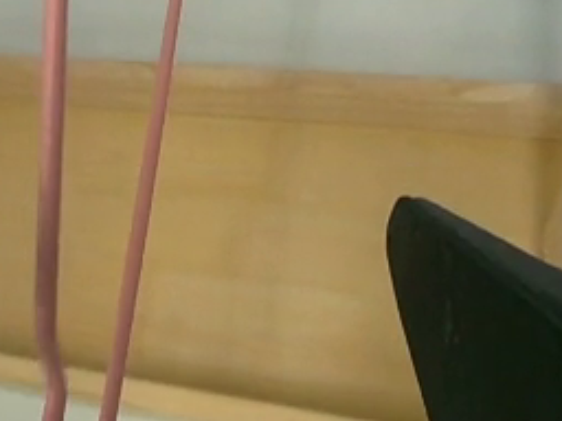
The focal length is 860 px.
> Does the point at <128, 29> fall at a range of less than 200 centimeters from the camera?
yes
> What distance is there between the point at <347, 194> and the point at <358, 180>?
roughly 1.2 centimeters
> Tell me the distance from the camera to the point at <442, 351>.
roughly 13.2 centimeters
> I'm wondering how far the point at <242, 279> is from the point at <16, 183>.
roughly 19.5 centimeters
